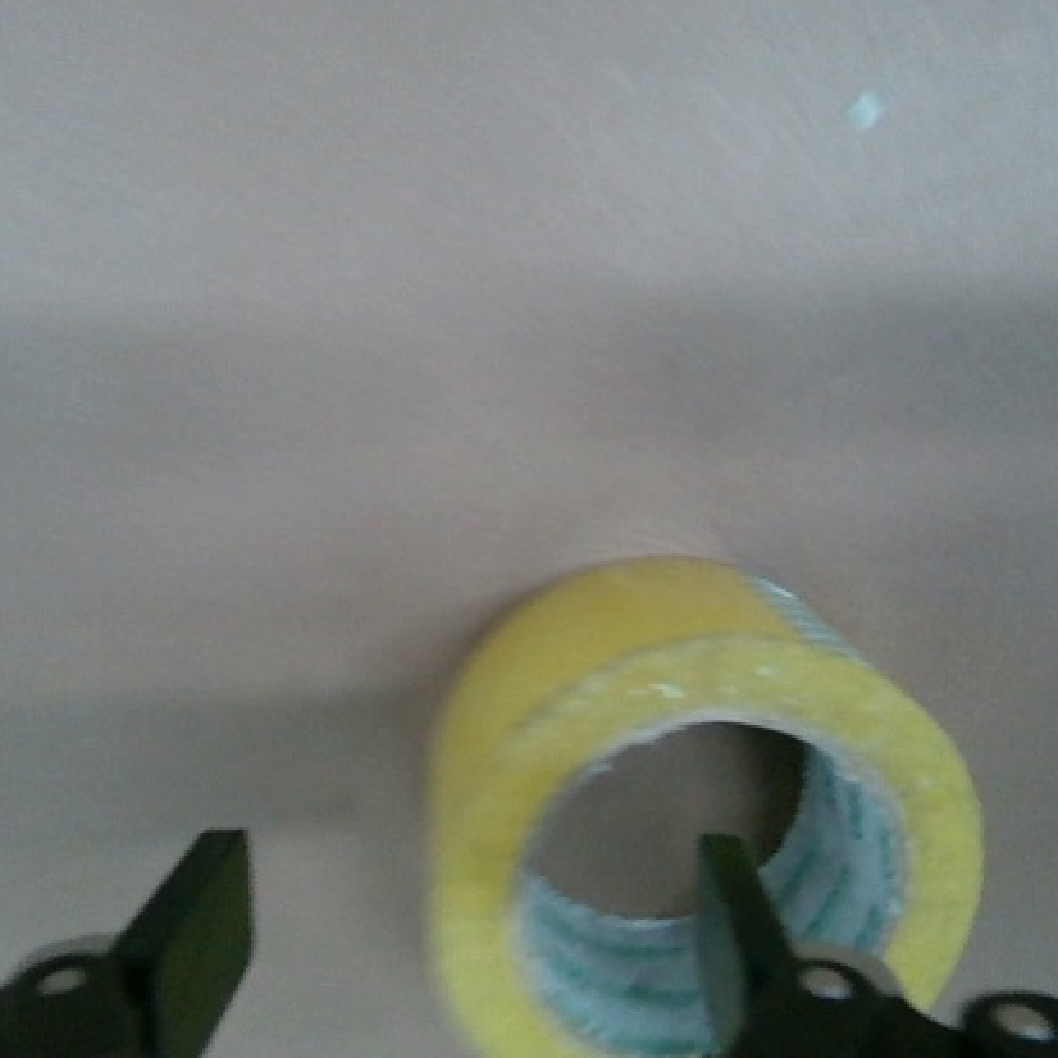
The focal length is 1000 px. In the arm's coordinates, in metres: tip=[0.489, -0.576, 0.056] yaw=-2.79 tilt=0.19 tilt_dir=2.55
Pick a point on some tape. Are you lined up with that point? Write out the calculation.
Tape: pixel (572, 997)
Where the gripper would land: (467, 875)
Gap right in the image: about 0.020 m
Gap up in the image: about -0.037 m
Image right, in the arm's axes = (cos(yaw), sin(yaw)) = (cos(-2.79), sin(-2.79)) = (-0.939, -0.344)
Image up, in the arm's axes = (-sin(yaw), cos(yaw)) = (0.344, -0.939)
Move = gap right * image right + gap up * image up = 0.020 * (-0.939, -0.344) + (-0.037) * (0.344, -0.939) = (-0.032, 0.028) m
New position = tip + move = (0.489, -0.576) + (-0.032, 0.028) = (0.457, -0.548) m
Distance to move = sqrt((-0.032)^2 + 0.028^2) = 0.043 m
Lined up (within 0.02 m)? 0.043 >= 0.02, so no
